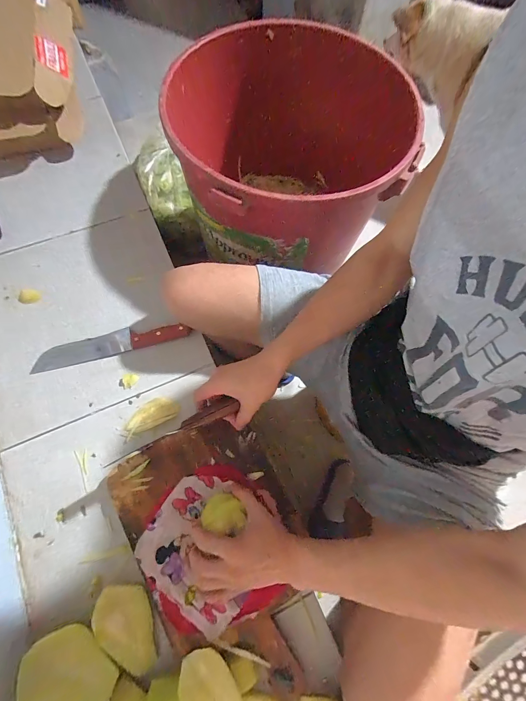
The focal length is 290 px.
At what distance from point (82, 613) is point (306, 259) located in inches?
26.65

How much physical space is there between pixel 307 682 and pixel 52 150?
1107 mm

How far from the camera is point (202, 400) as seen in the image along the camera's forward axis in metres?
0.40

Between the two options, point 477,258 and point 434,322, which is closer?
point 477,258

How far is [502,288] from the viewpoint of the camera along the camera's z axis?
0.25 m

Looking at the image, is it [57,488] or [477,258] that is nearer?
[477,258]

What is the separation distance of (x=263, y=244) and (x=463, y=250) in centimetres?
34.9

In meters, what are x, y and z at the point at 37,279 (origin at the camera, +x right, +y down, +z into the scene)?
(-0.459, -0.145, 0.591)

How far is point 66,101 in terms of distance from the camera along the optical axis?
0.64 meters

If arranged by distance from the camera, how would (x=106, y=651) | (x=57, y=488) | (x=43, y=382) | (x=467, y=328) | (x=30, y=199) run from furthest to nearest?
(x=30, y=199), (x=43, y=382), (x=57, y=488), (x=106, y=651), (x=467, y=328)

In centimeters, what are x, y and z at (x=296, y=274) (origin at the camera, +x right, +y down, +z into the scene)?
(5.6, -12.7, 48.4)

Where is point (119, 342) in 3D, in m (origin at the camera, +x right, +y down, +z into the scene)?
(-0.274, -0.015, 0.555)

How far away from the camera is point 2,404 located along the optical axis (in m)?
0.52

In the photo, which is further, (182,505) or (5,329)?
(5,329)

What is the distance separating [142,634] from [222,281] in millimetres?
513

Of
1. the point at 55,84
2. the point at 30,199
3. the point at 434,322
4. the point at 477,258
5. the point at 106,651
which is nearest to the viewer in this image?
the point at 477,258

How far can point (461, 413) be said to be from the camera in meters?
0.36

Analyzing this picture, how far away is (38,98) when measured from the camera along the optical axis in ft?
1.91

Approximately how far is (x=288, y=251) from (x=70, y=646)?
2.194 feet

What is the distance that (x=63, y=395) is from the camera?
0.52m

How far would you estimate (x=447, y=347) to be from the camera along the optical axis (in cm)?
32.4

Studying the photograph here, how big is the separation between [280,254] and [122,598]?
0.61 meters

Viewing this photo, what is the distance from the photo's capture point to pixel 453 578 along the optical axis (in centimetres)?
27.2
